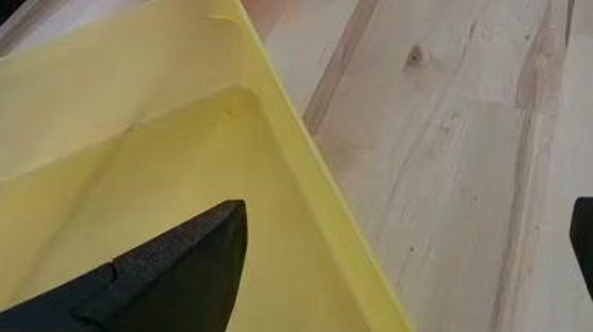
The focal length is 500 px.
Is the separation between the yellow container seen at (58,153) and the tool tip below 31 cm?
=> Yep
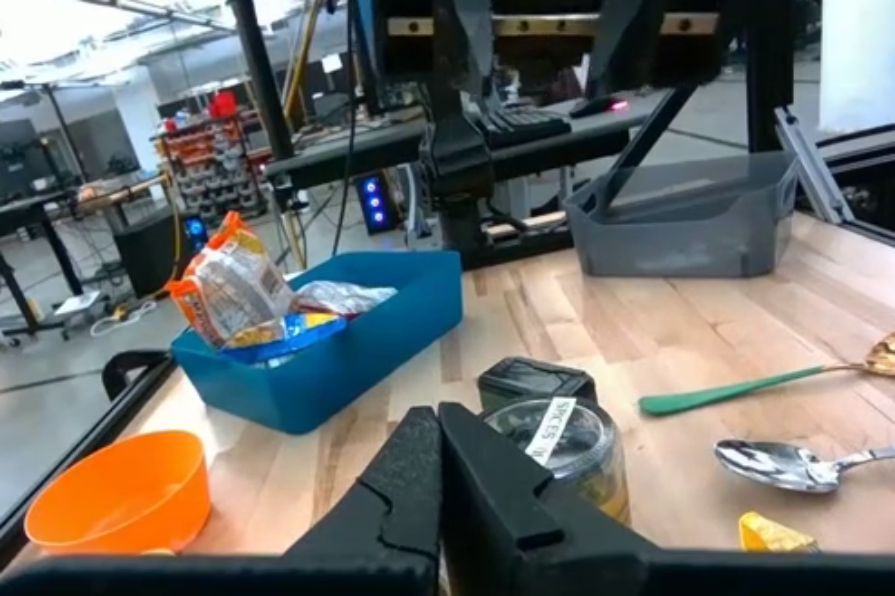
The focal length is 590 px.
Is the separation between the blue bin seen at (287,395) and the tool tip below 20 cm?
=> Nope
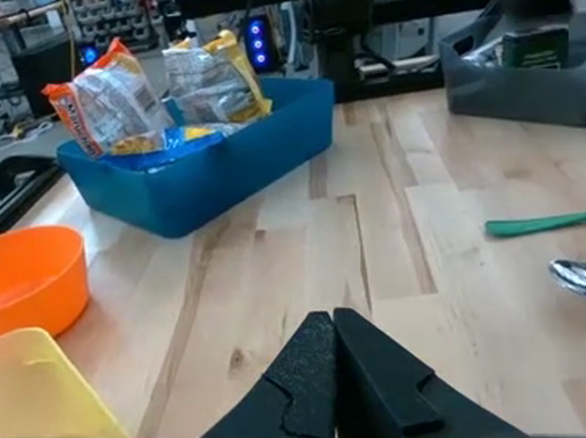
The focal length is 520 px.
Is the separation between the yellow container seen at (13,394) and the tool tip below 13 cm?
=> Nope
